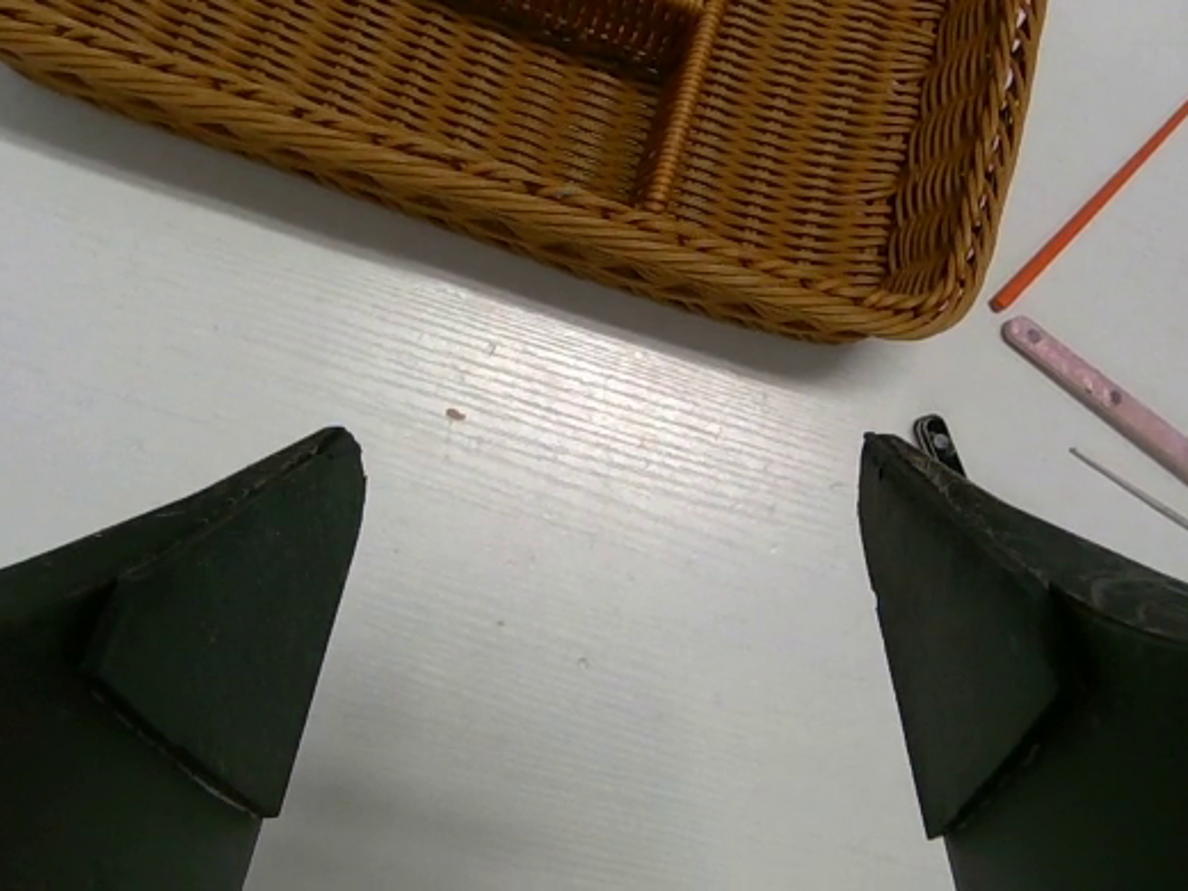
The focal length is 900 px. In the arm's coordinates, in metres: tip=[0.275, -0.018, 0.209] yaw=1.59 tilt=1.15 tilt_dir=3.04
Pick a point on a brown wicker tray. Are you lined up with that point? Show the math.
Brown wicker tray: pixel (697, 51)
Spot straight below the gripper: (498, 521)
Gap right in the picture ≈ 0.060 m
Gap up in the picture ≈ 0.167 m
Picture right, in the arm's axes = (cos(yaw), sin(yaw)) = (cos(1.59), sin(1.59)) = (-0.019, 1.000)
Picture up, in the arm's axes = (-sin(yaw), cos(yaw)) = (-1.000, -0.019)
Move = gap right × picture right + gap up × picture up = 0.060 × (-0.019, 1.000) + 0.167 × (-1.000, -0.019) = (-0.168, 0.057) m
Goal = tip + move = (0.275, -0.018) + (-0.168, 0.057) = (0.107, 0.039) m
Distance to move = √((-0.168)² + 0.057²) = 0.177 m
Lined up (within 0.02 m)? 0.177 ≥ 0.02, so no
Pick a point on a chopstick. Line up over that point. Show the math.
Chopstick: pixel (1125, 172)
Spot straight below the gripper: (498, 521)
Gap right in the picture ≈ 0.291 m
Gap up in the picture ≈ 0.168 m
Picture right, in the arm's axes = (cos(yaw), sin(yaw)) = (cos(1.59), sin(1.59)) = (-0.019, 1.000)
Picture up, in the arm's axes = (-sin(yaw), cos(yaw)) = (-1.000, -0.019)
Move = gap right × picture right + gap up × picture up = 0.291 × (-0.019, 1.000) + 0.168 × (-1.000, -0.019) = (-0.174, 0.288) m
Goal = tip + move = (0.275, -0.018) + (-0.174, 0.288) = (0.101, 0.270) m
Distance to move = √((-0.174)² + 0.288²) = 0.336 m
Lined up to begin with (within 0.02 m)? 0.336 ≥ 0.02, so no
